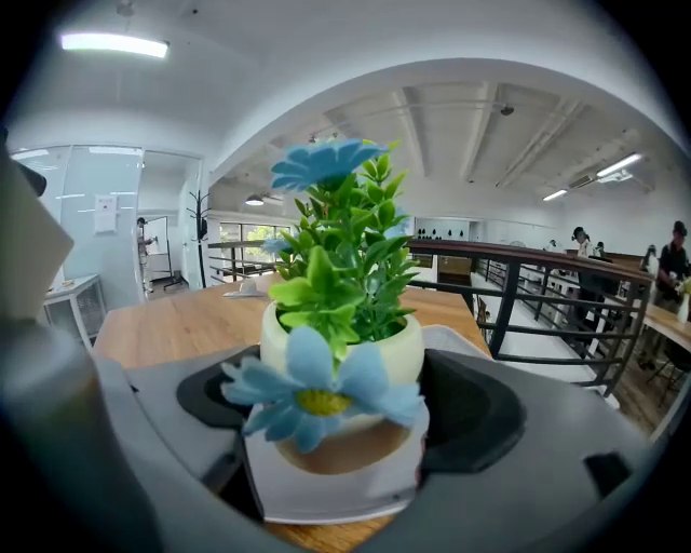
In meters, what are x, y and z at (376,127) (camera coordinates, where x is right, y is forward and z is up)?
(0.744, 3.092, 3.433)

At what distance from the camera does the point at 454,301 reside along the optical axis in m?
0.56

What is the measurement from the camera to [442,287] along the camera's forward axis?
2.675ft

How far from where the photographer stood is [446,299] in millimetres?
588

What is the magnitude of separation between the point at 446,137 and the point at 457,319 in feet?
16.18

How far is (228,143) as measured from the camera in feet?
5.55

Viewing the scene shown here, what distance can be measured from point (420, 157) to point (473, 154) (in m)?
1.53

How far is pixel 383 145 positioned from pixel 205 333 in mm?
5259

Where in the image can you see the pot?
(402, 354)

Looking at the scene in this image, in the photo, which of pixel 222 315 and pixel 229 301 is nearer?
pixel 222 315

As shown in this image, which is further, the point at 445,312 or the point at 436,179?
the point at 436,179

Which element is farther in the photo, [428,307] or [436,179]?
[436,179]

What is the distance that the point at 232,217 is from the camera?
5.06 metres

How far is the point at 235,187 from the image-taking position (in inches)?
186.20

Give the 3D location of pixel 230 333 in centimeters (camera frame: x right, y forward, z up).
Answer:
(-27.6, 33.5, -14.6)

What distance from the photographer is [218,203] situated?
4.41 metres

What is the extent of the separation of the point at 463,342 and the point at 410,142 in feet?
16.68

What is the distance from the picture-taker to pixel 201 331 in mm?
322
